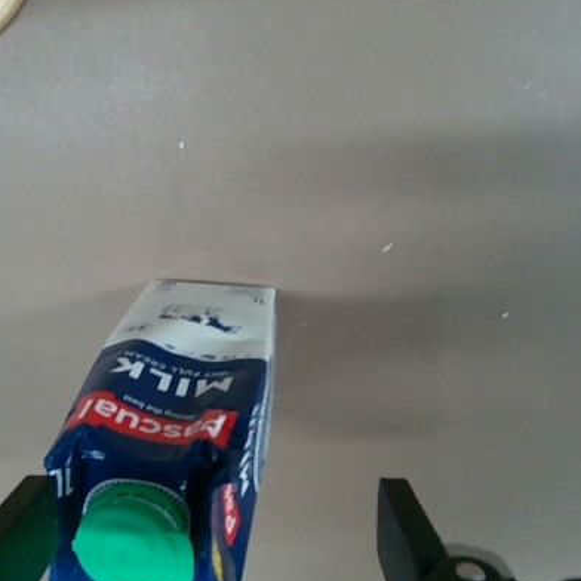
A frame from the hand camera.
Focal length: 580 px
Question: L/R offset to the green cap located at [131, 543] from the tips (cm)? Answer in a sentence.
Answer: To be in line with the green cap located at [131, 543], the fingertips should slide 2.3 centimetres to the left.

